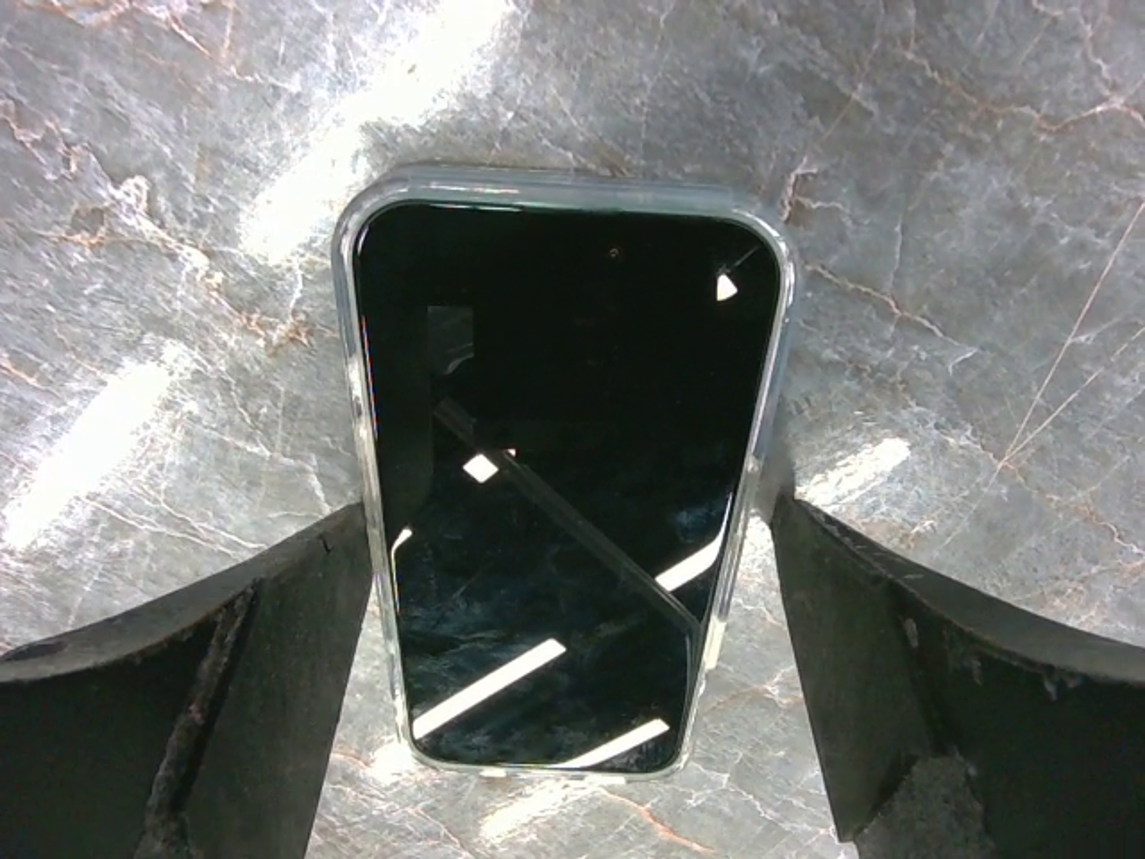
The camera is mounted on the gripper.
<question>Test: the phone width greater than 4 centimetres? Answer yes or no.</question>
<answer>yes</answer>
